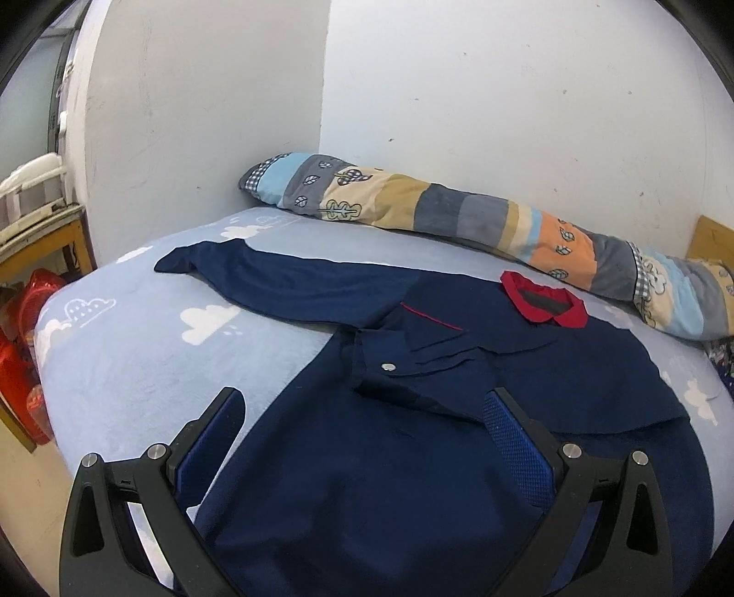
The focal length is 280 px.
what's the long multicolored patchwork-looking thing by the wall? It looks like a rolled-up quilt or a long bolster pillow.
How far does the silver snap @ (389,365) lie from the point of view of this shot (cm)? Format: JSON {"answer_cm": 28.2}
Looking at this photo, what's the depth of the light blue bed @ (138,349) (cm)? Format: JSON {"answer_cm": 27.0}
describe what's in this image A navy long-sleeved shirt with a red collar is spread on a light blue cloud-print bed, with a long patterned roll along the white wall behind it and two black gripper fingers in the foreground.
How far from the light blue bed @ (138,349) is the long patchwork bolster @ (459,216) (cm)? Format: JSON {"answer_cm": 67.9}
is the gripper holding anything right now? No, the gripper fingers are open with nothing held between them.
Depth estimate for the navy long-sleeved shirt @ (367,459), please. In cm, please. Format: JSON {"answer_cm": 19.0}
